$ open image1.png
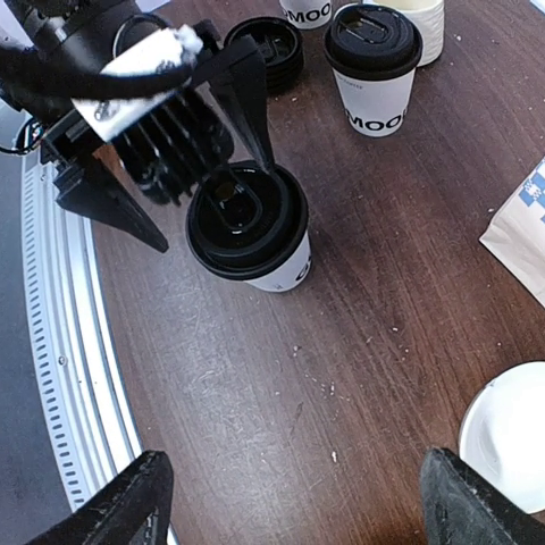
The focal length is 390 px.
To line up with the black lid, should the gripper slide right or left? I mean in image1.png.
right
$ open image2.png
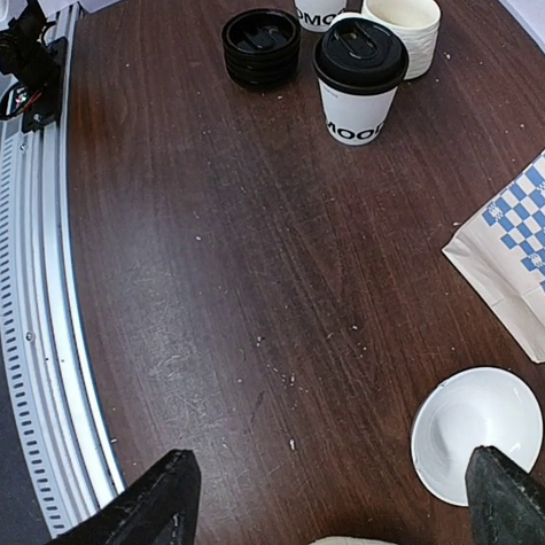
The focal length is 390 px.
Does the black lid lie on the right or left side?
right
